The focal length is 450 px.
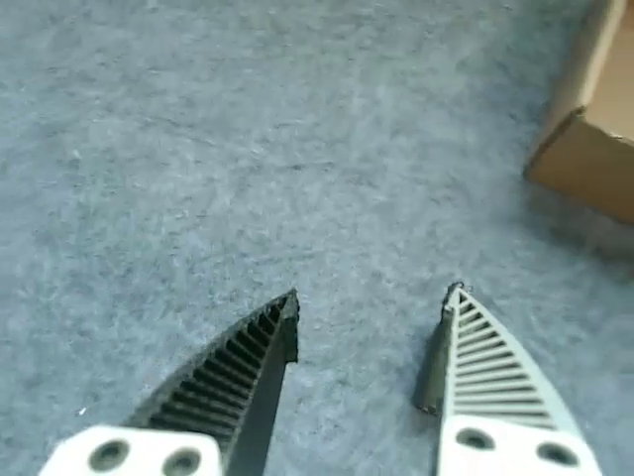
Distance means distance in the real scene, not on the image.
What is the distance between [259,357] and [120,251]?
4.88 inches

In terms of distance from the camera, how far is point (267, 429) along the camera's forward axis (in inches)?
4.19

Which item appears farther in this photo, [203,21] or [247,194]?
[203,21]

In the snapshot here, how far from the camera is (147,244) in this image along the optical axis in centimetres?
20.7

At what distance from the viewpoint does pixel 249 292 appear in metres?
0.20

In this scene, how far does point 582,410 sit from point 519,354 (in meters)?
0.12

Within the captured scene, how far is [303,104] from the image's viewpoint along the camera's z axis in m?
0.24

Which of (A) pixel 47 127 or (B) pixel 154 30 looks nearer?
(A) pixel 47 127

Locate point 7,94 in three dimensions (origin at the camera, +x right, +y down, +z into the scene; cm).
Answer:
(-16.7, -7.7, 24.1)

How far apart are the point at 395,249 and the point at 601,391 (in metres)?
0.10

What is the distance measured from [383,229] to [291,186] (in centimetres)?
5.0

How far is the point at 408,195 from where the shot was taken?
0.729ft

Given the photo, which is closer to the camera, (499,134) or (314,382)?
(314,382)

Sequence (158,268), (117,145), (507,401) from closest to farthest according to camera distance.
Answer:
(507,401), (158,268), (117,145)

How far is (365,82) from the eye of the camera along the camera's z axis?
252 mm

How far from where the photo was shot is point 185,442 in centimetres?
7.5

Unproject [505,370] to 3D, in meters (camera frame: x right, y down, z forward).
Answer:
(0.039, 0.028, 0.094)

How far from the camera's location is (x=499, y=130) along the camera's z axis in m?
0.24

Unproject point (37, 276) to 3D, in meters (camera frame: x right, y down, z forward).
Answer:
(-0.124, 0.017, 0.199)

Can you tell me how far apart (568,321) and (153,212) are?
196mm

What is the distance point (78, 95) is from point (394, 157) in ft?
0.56

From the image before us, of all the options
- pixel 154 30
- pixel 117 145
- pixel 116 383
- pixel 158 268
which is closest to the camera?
pixel 116 383

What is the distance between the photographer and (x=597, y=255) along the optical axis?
0.21 meters
